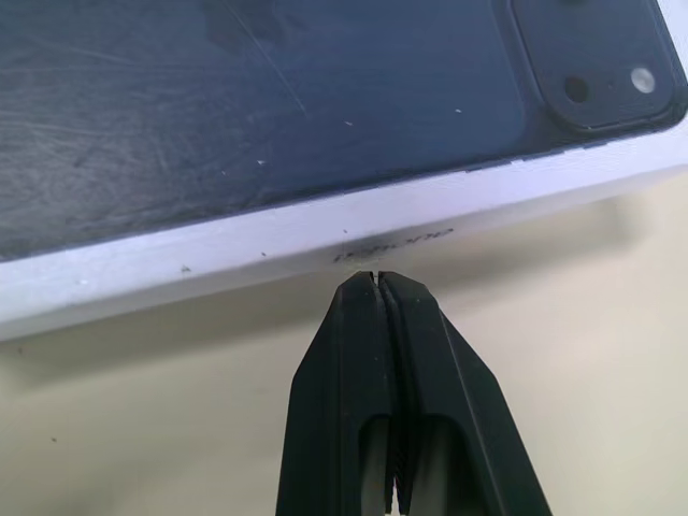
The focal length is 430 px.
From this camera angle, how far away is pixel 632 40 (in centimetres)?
10.1

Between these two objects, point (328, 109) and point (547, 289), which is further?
point (547, 289)

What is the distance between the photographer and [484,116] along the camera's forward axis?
9.2cm

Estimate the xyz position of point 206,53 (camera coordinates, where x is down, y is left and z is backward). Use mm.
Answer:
(-40, 26, -82)

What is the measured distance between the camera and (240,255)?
0.076m

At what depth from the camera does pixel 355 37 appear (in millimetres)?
89

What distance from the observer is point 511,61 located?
0.096m

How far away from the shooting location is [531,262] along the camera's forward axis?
13.4 centimetres

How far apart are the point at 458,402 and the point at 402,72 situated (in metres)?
0.067

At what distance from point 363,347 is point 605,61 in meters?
0.091

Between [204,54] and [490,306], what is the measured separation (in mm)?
99

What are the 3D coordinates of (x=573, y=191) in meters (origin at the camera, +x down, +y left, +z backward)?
(-0.015, -0.053, -0.096)

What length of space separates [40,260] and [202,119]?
37mm

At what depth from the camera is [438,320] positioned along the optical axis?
0.241 feet

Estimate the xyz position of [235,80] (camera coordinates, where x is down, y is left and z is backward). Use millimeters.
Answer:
(-35, 20, -82)

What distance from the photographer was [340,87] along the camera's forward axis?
86mm

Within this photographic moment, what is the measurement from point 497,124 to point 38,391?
0.115m

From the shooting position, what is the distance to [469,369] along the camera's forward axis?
0.221ft

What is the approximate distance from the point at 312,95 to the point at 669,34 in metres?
0.090

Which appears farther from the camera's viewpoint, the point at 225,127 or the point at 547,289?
the point at 547,289
